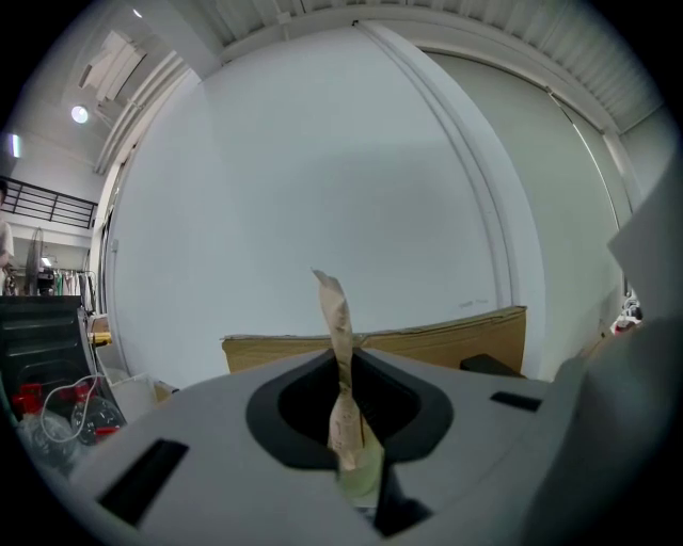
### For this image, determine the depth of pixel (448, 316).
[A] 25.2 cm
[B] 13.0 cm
A

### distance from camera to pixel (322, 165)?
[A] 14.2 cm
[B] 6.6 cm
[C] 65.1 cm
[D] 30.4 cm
D

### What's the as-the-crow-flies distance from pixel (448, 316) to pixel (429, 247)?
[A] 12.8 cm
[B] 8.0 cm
A

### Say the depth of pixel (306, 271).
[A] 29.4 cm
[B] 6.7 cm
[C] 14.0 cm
A

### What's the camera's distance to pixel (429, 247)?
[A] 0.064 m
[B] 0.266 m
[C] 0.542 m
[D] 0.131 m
B

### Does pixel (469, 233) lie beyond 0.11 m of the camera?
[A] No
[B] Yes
B

